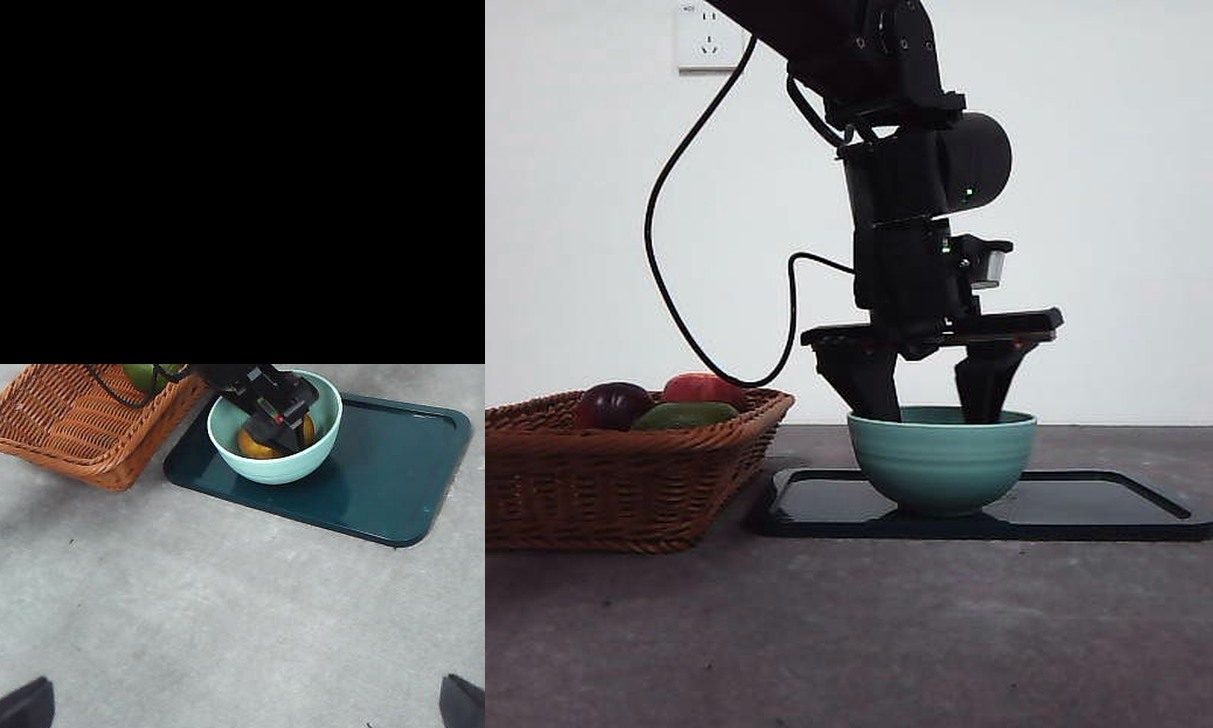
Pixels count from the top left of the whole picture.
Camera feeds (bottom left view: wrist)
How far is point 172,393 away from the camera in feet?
1.690

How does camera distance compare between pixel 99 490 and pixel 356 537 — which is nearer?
pixel 356 537

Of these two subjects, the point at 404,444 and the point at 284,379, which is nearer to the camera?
the point at 284,379

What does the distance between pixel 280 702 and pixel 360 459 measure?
0.242 metres

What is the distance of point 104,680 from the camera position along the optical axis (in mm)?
413

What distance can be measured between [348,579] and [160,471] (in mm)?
231

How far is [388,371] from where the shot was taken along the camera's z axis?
0.564 metres

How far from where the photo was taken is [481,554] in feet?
1.359

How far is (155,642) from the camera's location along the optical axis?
16.73 inches

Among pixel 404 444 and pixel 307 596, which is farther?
pixel 404 444

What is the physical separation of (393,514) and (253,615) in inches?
5.80

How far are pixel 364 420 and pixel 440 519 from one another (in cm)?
13.7

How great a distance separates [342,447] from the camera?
50.8cm

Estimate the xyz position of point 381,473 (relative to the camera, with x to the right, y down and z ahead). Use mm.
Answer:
(126, -65, 478)

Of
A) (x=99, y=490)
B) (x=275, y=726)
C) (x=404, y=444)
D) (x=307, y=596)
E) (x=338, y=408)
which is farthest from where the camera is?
(x=99, y=490)

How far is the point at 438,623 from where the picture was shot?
38.8 cm

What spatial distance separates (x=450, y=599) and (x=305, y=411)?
0.622 feet

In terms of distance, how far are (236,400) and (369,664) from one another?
0.791ft

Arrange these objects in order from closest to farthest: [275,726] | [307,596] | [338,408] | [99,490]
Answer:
[275,726] < [307,596] < [338,408] < [99,490]

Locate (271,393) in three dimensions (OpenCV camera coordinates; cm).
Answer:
(2.4, -12.3, 43.3)

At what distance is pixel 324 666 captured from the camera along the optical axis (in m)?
0.385

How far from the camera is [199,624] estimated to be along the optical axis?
42.7cm

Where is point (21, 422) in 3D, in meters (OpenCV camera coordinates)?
(-0.239, -0.133, 0.580)
